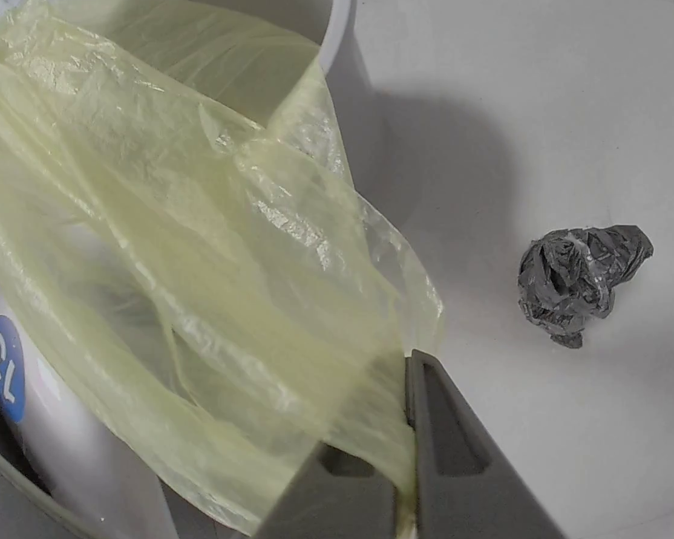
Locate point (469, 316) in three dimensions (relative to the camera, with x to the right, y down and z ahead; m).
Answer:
(0.143, 0.055, 0.329)

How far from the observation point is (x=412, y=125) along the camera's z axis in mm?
332

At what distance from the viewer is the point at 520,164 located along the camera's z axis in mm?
295

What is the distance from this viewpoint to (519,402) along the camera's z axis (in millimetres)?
318

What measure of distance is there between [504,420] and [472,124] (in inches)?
13.76

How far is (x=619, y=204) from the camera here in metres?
0.259

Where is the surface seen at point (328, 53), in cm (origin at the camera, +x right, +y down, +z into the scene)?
(-0.7, -9.4, 11.9)

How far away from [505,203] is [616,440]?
0.337 meters

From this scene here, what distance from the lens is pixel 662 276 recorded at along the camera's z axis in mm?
247

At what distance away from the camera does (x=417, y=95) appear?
0.326 meters

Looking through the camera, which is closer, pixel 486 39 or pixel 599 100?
pixel 599 100

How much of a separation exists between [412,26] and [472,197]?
0.241 m

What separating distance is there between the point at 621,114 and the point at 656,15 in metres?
0.197

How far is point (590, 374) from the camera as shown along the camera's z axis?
28.8 cm

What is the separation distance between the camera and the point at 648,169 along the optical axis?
0.239 m

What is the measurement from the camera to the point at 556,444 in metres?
0.307

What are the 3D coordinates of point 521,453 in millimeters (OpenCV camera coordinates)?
(206, 235, 322)

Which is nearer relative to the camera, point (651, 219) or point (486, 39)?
point (651, 219)

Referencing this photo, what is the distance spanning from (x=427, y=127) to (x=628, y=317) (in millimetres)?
330
